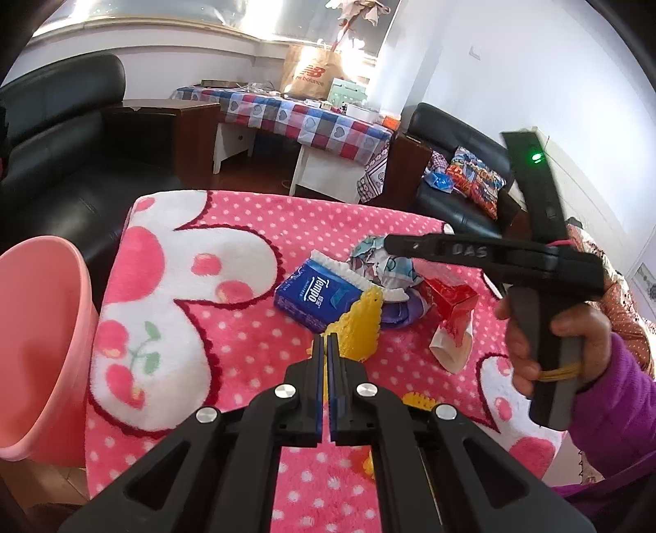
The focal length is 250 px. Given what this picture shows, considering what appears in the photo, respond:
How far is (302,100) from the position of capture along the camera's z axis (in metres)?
1.114

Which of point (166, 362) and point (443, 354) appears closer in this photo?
point (166, 362)

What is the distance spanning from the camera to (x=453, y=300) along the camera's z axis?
21.4 cm

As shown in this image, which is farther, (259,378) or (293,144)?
(293,144)

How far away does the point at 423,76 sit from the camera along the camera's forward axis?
1.191 metres

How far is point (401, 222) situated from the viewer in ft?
1.250

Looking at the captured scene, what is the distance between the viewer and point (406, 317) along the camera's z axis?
0.225 m

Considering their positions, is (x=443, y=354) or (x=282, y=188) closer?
(x=443, y=354)

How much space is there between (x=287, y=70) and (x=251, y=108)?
46.3 cm

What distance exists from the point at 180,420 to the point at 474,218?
1.316m

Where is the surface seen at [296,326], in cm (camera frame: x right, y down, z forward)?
(-2.5, 4.1, 21.0)

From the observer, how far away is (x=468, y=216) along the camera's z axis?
1068 millimetres

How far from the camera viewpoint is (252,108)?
104.3cm

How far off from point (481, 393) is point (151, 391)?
0.297 m

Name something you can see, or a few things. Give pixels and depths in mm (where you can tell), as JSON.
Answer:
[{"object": "glossy blue tissue pack", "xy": [318, 297], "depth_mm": 203}, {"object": "smooth pink plastic bin", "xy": [39, 345]}, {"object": "yellow foam net sleeve", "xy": [361, 328]}]

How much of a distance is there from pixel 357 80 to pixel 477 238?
71.78 inches

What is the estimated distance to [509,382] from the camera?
228 mm

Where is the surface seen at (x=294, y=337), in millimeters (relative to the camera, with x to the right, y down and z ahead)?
(-26, 48, 203)
